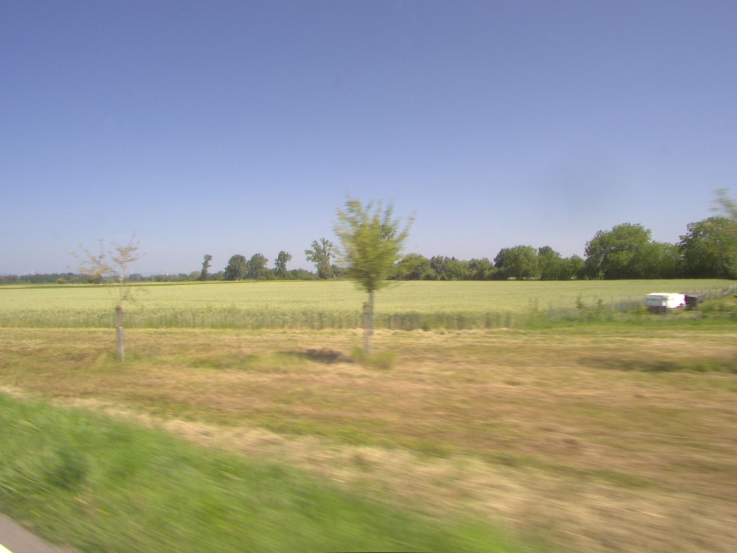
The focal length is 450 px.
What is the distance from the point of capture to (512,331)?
57.6 ft

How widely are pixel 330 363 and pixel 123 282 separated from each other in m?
6.38

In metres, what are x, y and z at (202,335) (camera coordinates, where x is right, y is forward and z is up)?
(-6.43, 17.69, -2.19)

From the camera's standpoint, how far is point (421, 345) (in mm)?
14285

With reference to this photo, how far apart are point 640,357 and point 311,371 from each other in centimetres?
870

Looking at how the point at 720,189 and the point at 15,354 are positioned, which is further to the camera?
the point at 15,354

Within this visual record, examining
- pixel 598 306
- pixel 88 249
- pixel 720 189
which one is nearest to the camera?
pixel 720 189

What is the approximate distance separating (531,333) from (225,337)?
1157 cm

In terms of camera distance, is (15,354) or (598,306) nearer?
(15,354)

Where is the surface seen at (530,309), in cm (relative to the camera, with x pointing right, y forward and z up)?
(753, 2076, -149)

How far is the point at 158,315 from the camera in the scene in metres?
20.9

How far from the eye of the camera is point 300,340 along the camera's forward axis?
15928mm

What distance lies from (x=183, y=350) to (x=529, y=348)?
34.5ft

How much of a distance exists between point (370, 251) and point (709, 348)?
36.5ft

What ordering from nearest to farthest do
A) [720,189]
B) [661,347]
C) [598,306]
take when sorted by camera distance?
[720,189]
[661,347]
[598,306]

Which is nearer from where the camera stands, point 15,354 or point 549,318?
point 15,354

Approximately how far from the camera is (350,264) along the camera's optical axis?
11545mm

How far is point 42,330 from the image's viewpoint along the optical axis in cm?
2031

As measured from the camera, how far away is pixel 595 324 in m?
19.2

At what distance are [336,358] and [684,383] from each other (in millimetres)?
7680

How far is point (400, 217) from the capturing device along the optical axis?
10.0m

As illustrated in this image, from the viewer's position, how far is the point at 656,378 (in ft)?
29.1

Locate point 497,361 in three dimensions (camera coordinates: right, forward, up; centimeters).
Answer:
(325, 1123, -203)
